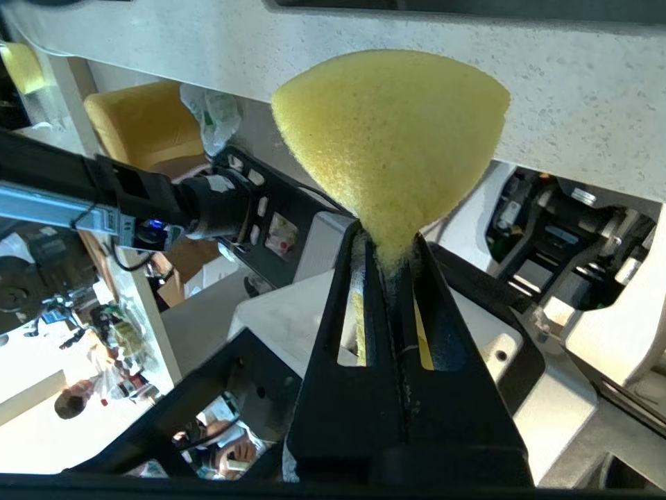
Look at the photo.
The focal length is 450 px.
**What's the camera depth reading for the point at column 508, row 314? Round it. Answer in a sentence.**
The depth is 47 centimetres.

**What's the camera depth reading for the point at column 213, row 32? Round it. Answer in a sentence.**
The depth is 54 centimetres.

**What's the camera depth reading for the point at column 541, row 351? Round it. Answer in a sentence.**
The depth is 43 centimetres.

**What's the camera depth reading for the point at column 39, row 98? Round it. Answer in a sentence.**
The depth is 118 centimetres.

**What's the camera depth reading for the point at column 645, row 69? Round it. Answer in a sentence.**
The depth is 27 centimetres.

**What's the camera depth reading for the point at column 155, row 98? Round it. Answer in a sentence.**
The depth is 210 centimetres.

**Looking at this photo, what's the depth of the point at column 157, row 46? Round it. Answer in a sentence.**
That's 65 centimetres.

